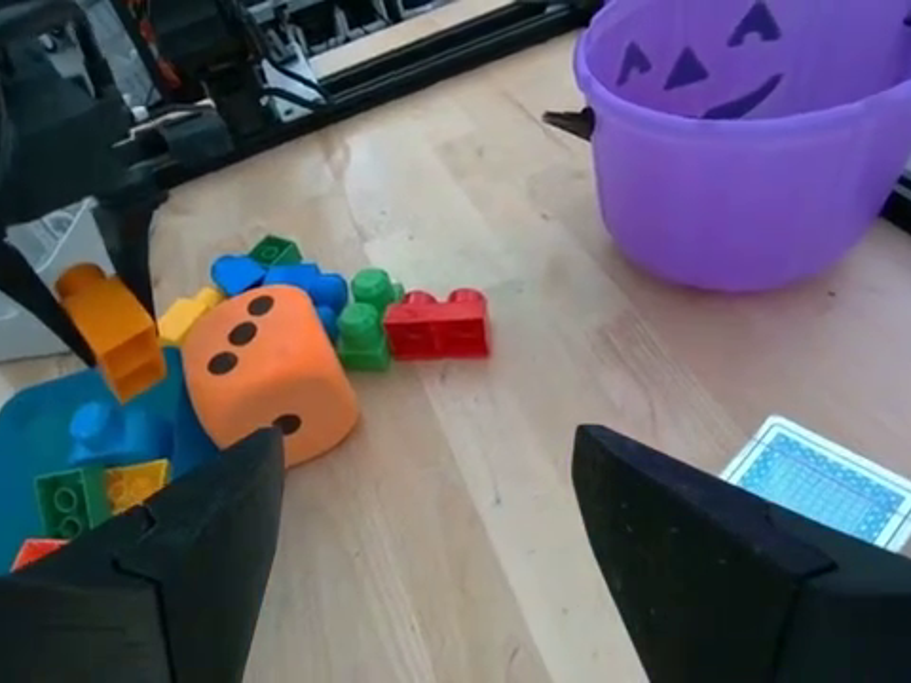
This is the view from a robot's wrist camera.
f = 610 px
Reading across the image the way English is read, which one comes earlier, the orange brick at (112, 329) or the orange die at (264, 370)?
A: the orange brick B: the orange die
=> A
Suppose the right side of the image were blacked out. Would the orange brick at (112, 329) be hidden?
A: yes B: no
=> B
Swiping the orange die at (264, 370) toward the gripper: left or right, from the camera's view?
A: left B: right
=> B
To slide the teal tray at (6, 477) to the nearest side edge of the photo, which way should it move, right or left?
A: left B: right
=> A
